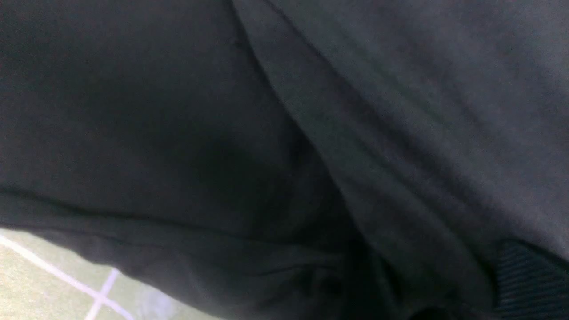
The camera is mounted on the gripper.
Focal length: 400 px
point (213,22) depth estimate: 14.3 cm
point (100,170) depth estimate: 15.3 cm
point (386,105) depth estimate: 13.1 cm
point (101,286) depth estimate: 16.1 cm
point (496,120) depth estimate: 12.9 cm
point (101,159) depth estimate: 15.2 cm
